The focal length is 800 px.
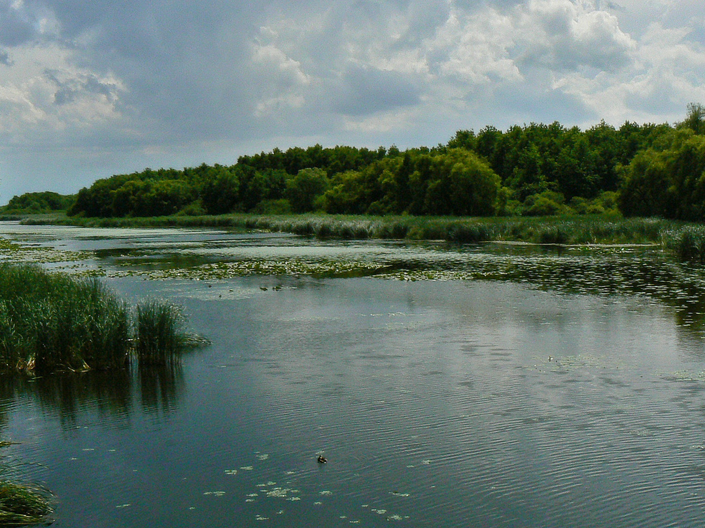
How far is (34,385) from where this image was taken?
1137 centimetres

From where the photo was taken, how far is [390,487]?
6970 millimetres

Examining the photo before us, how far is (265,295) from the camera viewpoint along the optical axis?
2125 cm

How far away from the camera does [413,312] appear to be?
17856 mm

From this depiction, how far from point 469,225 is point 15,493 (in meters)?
42.7

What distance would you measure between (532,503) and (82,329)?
805 centimetres

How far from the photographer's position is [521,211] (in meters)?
73.5

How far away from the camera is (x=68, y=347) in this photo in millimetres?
12068

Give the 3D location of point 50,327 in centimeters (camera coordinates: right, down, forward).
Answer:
(-451, 94, 1218)

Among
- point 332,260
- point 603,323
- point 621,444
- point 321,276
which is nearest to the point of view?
point 621,444

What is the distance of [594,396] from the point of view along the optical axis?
32.5 feet

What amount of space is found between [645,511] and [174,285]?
19.0 metres

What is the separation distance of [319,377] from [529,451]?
429 cm

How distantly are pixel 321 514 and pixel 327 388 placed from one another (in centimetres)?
430

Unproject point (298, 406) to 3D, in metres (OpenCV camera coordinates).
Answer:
(-0.66, 1.75, 9.84)

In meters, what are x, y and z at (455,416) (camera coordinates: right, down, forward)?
(1.19, 1.77, 9.17)

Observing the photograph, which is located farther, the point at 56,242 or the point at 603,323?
the point at 56,242

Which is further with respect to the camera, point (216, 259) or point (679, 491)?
point (216, 259)

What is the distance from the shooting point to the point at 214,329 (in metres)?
15.7

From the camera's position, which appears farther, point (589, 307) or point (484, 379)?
point (589, 307)

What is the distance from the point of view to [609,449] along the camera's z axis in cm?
776

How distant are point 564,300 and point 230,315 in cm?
796

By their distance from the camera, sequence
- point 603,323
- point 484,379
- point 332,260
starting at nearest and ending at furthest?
point 484,379, point 603,323, point 332,260
